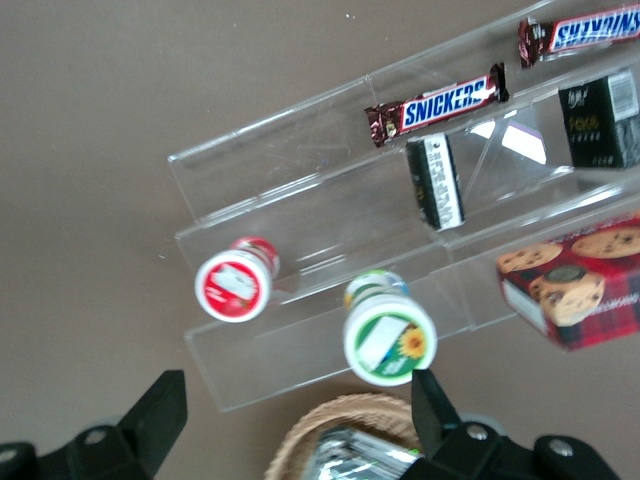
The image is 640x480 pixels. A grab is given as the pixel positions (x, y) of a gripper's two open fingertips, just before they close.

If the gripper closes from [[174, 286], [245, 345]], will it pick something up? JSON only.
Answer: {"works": false, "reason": "slips"}

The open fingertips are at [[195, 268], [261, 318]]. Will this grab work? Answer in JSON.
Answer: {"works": true}

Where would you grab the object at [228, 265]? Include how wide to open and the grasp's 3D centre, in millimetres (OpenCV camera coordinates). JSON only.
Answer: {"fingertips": [[204, 248], [278, 306]], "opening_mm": 79, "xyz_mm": [-69, 31, 324]}

